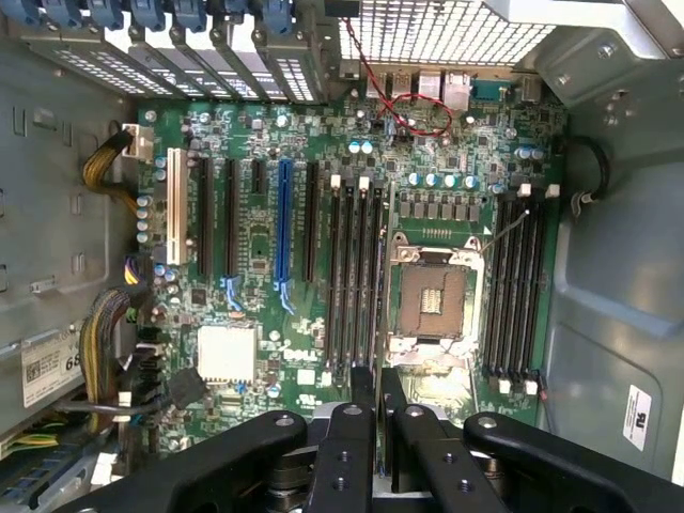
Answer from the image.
Given 22 inches, is point (117, 397) nearer the camera than that? Return a boolean.

True

i need the depth for point (476, 452)

4.0 inches

In three-dimensional space, how far apart are the motherboard at (255, 246) and the CPU socket at (432, 298)?

5.6 inches

Give me the depth of the motherboard at (255, 246).

12.9 inches

Say the depth of the CPU socket at (432, 298).

12.8 inches

What's the z-distance of point (491, 177) from the camera?

12.4 inches

Can you tell if point (605, 82) is more than 6 inches away from the camera? Return a boolean.

True

